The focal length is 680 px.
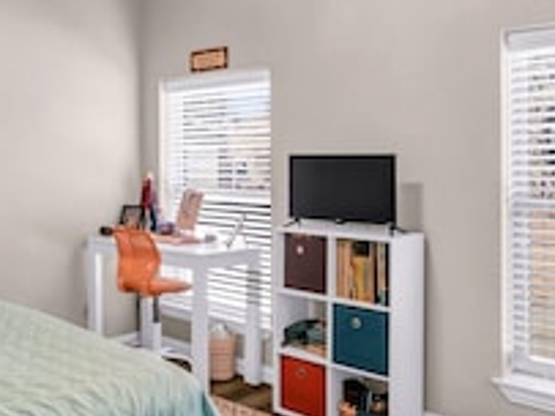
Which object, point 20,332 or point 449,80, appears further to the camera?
point 449,80

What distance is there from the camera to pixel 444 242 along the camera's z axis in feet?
11.2

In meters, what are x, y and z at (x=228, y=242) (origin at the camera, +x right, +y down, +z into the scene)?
(-0.32, 0.19, 3.97)

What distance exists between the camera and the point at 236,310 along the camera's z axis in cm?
422

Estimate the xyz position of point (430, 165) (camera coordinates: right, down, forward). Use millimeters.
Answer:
(658, -209, 3411)

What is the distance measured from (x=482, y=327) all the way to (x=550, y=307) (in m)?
0.28

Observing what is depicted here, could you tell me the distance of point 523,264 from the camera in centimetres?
330

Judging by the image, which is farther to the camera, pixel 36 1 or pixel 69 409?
pixel 36 1

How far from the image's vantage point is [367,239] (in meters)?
3.33

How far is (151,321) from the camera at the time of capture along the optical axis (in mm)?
4340

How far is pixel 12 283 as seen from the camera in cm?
379

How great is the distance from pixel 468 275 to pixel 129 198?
220cm

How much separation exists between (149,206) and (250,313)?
35.7 inches

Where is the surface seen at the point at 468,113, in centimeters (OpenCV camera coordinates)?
(80, -43, 329)

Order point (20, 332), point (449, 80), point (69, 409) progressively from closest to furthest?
point (69, 409) < point (20, 332) < point (449, 80)

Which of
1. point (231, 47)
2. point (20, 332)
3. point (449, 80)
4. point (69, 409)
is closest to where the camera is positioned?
point (69, 409)

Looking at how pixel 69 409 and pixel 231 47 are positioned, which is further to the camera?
pixel 231 47

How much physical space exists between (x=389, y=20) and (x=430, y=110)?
49 cm

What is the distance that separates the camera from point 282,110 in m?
3.86

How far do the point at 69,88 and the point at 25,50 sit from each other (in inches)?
15.1

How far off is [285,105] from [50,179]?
148cm

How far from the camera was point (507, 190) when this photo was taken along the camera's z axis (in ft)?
10.7

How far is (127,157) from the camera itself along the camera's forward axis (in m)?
4.46
